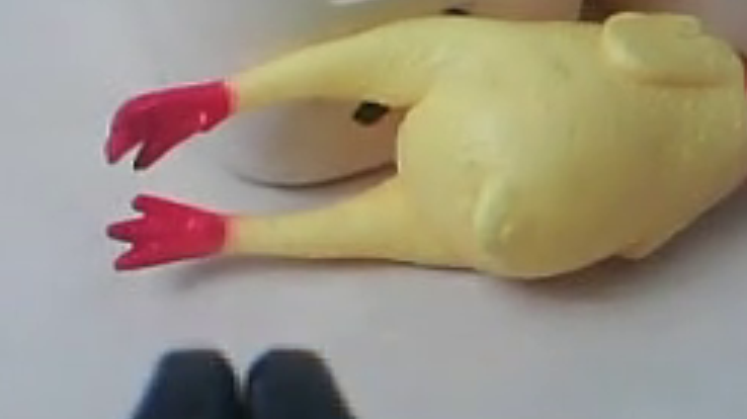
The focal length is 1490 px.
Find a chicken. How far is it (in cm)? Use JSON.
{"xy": [560, 147], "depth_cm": 46.5}
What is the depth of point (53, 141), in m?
0.596
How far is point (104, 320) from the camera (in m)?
0.523
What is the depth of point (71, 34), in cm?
64.7
